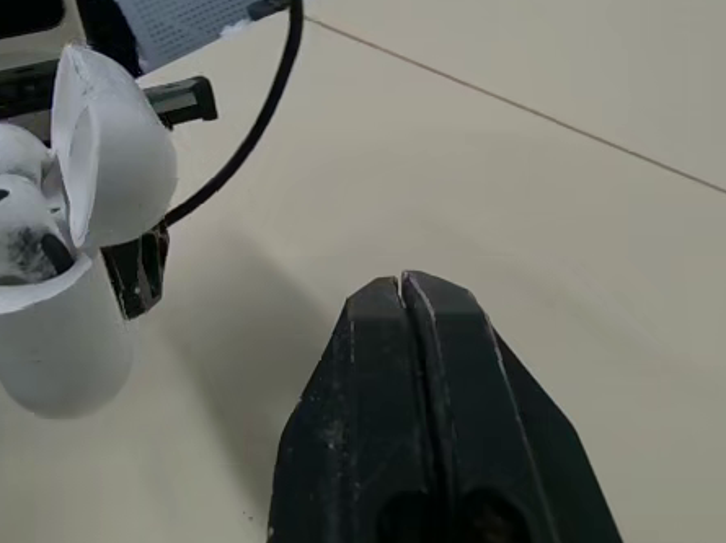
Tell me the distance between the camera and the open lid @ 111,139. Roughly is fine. 4 inches
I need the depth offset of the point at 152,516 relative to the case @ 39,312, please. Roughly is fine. 5 inches
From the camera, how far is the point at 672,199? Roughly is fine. 11 inches
